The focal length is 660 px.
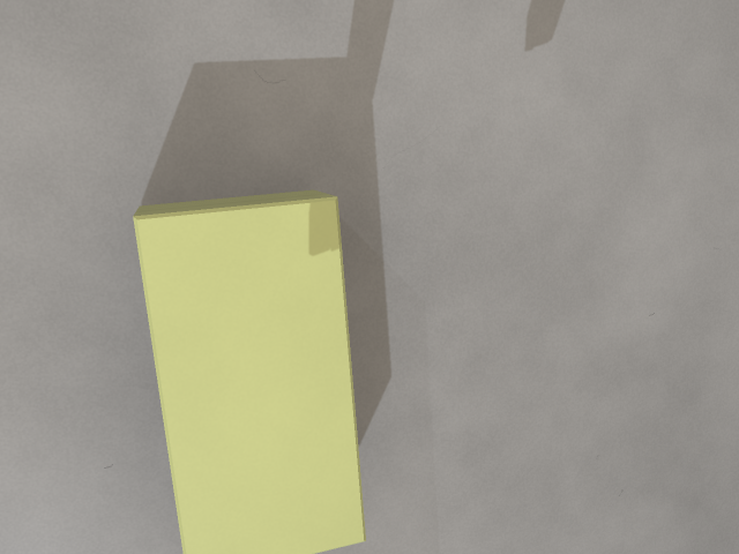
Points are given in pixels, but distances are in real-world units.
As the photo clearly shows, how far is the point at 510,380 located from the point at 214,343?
0.322 feet

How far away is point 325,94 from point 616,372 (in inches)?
5.04

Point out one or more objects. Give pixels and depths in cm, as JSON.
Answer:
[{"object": "block", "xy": [254, 371], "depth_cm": 15.0}]

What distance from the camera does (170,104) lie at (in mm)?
162

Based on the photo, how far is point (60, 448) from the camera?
0.17m

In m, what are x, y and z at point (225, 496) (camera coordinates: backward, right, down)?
(-0.154, -0.033, 0.051)

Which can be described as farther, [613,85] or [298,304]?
[613,85]

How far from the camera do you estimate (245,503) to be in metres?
0.15

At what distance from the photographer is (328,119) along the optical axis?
0.17 m

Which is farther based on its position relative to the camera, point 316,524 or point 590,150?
point 590,150

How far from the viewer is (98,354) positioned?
168 millimetres

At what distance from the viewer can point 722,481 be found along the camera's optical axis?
236 mm

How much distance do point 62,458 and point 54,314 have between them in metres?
0.04

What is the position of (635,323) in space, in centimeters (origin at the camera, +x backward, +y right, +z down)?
(-21.2, 8.6, 1.5)

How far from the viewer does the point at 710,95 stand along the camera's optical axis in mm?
205

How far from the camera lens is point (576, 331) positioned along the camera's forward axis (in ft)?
0.68

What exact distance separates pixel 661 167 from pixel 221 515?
0.532ft
